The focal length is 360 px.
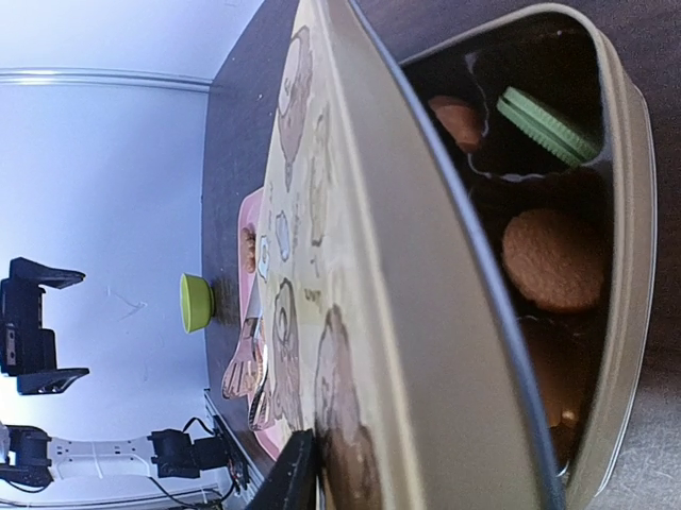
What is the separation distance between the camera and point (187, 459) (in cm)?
51.8

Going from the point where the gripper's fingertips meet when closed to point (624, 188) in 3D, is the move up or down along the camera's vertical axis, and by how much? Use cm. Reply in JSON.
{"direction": "up", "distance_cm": 6.9}

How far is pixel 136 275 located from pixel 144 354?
178 millimetres

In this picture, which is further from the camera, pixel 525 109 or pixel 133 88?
pixel 133 88

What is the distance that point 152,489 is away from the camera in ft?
2.227

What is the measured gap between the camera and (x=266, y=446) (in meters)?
0.390

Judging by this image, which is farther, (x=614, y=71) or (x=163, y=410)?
(x=163, y=410)

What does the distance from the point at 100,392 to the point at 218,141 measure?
606 mm

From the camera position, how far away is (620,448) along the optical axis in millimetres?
98

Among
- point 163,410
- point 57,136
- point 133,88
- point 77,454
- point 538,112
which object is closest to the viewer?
point 538,112

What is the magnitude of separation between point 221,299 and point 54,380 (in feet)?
1.102

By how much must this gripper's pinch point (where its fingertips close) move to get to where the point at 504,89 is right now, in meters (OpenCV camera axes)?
(0.049, -0.107, 0.008)

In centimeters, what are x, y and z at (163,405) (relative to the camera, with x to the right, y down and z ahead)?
(-42.7, 35.7, 72.0)

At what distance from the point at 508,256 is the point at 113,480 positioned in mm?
976

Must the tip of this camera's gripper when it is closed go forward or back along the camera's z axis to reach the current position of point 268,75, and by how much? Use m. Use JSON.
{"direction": "forward", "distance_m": 0.305}

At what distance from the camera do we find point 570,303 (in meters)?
0.091

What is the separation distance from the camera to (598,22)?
0.101m

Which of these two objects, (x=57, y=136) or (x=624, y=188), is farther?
(x=57, y=136)

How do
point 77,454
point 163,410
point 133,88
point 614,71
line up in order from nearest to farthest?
1. point 614,71
2. point 77,454
3. point 133,88
4. point 163,410

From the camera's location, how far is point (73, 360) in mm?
609

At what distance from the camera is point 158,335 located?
0.721 meters

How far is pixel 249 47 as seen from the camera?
47.6 centimetres

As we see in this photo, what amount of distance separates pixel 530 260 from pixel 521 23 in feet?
0.232

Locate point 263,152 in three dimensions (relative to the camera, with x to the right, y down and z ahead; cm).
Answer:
(-9.5, -11.6, 40.0)

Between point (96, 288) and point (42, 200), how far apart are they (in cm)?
23.0

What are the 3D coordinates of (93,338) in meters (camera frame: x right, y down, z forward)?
(-0.549, 0.186, 0.638)

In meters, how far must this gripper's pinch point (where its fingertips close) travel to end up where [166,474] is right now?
0.602
